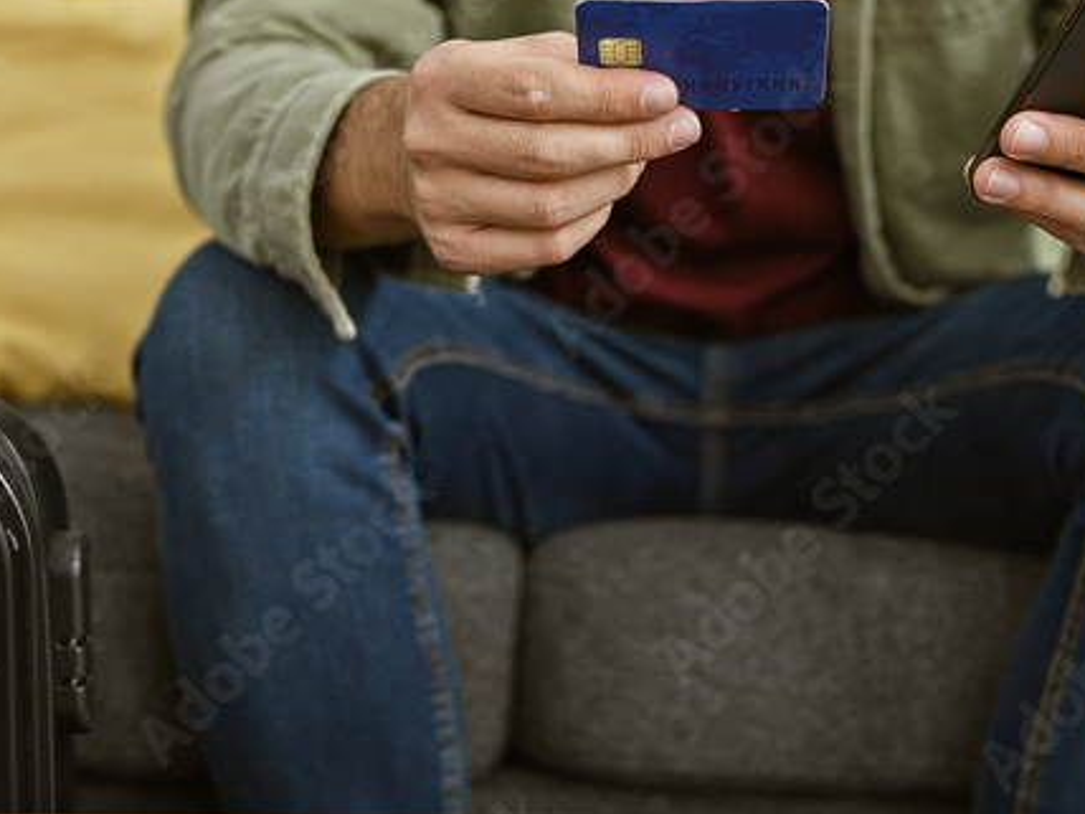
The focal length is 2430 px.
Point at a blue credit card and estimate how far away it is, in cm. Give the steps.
Pixel: (716, 46)
Opposite edges: (576, 31), (830, 62)
Size in the image = √((830 − 576)² + (62 − 31)²) = 256 px
Actual size ≈ 8.4 cm
Depth = focal length × actual size / size in the image = 2430 × 8.4 / 256 = 79.7 cm
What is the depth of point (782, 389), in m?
1.11
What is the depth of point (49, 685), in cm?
88.0
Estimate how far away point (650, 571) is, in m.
1.09
